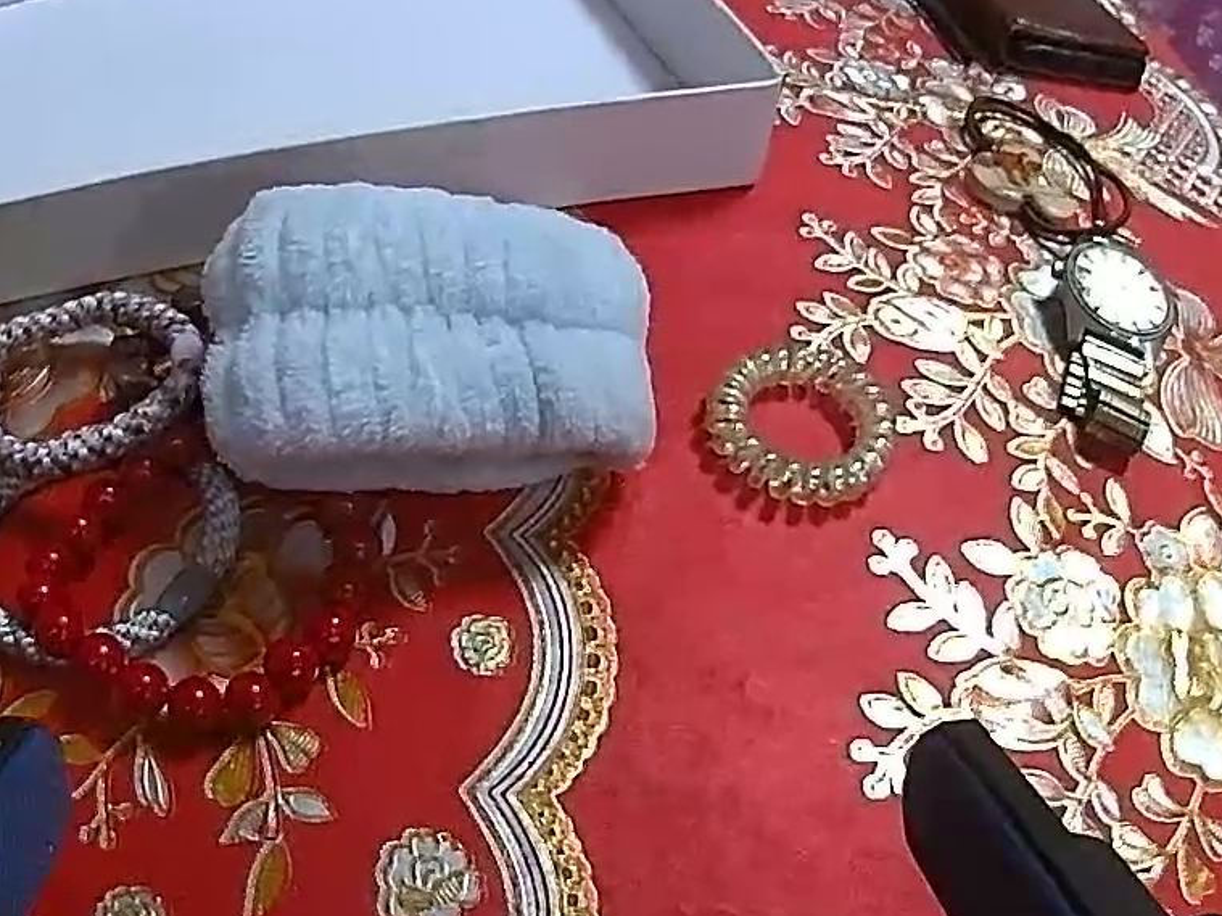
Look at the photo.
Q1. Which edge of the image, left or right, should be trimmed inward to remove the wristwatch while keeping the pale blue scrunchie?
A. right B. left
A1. A

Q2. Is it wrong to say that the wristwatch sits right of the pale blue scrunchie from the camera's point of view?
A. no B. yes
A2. A

